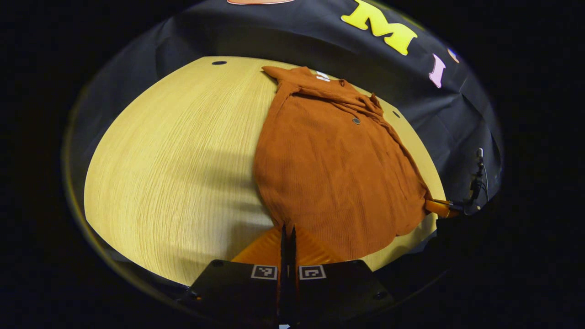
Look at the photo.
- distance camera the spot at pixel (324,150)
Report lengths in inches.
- 8.9 in.
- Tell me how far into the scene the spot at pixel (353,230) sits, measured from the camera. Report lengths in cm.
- 16.3 cm.
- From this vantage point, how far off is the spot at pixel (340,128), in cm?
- 27.4 cm.
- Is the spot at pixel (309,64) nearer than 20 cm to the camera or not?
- No.
